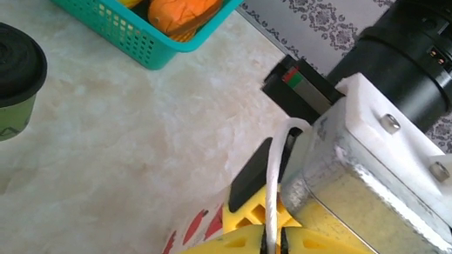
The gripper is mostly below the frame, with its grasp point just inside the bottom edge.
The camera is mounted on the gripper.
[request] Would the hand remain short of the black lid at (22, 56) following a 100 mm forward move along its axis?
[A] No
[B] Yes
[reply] B
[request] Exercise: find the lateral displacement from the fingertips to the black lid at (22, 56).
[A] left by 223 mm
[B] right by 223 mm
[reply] A
